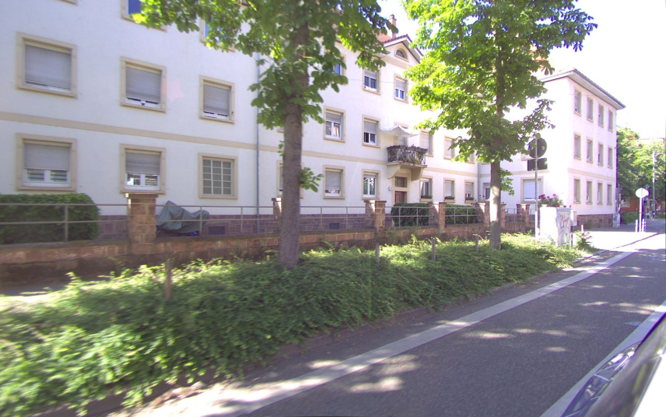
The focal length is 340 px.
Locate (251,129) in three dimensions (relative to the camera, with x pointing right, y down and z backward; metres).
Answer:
(-3.42, -3.19, -15.24)

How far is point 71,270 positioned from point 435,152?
70.6ft

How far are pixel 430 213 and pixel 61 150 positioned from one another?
13.5 m

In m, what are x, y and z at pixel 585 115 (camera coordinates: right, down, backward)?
(18.40, -6.09, -24.64)

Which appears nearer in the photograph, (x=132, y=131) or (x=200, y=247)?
(x=200, y=247)

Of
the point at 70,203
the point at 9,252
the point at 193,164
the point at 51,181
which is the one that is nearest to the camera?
the point at 9,252

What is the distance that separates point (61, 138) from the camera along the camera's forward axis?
11.2 metres

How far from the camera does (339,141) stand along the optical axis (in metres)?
18.5

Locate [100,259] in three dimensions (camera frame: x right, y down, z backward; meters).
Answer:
(-4.53, 1.05, -6.83)

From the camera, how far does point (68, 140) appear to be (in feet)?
37.3

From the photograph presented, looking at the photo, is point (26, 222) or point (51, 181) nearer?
point (26, 222)

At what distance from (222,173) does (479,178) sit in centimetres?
2074

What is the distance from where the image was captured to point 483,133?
885cm

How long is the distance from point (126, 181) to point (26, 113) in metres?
3.33

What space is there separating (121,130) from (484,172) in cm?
2482

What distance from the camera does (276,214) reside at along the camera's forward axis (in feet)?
31.4

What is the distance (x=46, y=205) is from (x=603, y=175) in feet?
112

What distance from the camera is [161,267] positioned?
7458 mm

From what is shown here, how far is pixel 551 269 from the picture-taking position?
8356mm

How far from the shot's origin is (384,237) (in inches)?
463

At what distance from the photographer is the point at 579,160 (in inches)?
941

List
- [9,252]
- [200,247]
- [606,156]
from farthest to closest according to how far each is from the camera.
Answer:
[606,156], [200,247], [9,252]

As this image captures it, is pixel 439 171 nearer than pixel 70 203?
No
